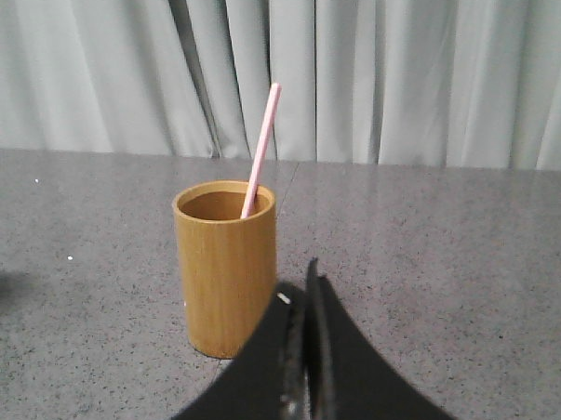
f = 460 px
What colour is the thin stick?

Pale pink

How far is it, along the gripper's heading, from the fingertips to the pale pink chopstick at (261, 150) in centimetres? Leave out the unit.

26.4

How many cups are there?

There is one cup.

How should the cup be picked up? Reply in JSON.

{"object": "cup", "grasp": "around the sides", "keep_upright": true, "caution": "avoid knocking what is inside"}

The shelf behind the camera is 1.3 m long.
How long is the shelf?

1.3 m

Is the arm lined up on the pale pink chopstick at (261, 150), give or take 3 cm?

nope

Which way, and how far, should the hand shift sideways to be centered on the tan bamboo cylinder at (225, 268) in centimetres? Leave out the unit. Use signs: + is right.

-5.7

Distance the end effector must still advance to draw even with the tan bamboo cylinder at (225, 268) in centimetres? Leave out the unit.

20.6

